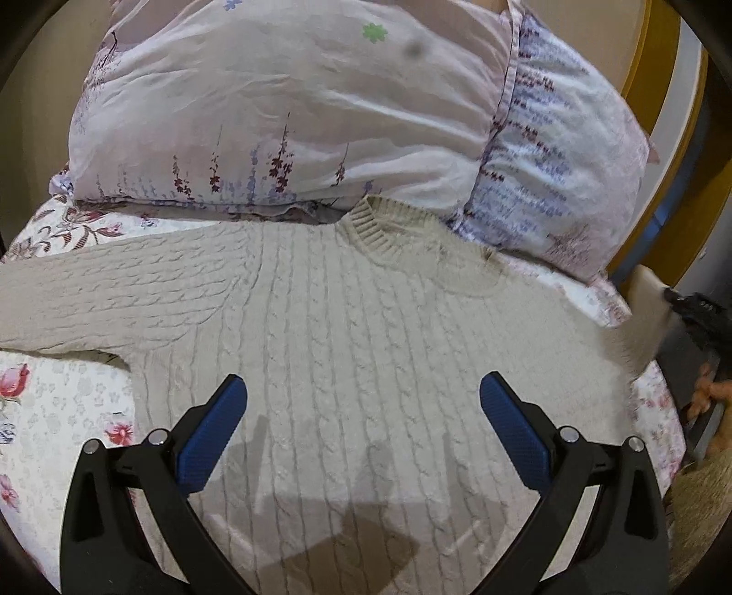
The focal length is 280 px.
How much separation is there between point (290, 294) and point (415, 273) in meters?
0.120

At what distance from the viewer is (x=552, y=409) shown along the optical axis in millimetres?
201

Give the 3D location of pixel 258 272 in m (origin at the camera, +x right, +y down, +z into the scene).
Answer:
(-0.085, -0.022, 0.214)

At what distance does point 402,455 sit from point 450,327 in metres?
0.123

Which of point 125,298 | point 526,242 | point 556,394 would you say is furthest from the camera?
point 526,242

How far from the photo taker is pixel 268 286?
0.681ft

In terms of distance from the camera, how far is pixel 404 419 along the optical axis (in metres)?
0.167

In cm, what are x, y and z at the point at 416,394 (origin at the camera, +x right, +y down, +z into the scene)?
(3.6, 6.5, 18.2)

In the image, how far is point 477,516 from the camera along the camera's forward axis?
12.7 cm

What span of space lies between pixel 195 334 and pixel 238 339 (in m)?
0.030

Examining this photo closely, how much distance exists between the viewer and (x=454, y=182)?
0.963 feet

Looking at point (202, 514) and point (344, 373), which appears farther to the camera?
point (344, 373)

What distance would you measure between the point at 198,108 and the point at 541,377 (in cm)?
39.7

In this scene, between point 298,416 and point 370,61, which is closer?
point 298,416

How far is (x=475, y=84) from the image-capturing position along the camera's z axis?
0.230 m

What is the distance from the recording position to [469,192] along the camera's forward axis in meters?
0.323

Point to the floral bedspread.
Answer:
[60, 403]

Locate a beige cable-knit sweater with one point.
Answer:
[366, 348]

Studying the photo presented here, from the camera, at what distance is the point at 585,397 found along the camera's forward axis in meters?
0.223
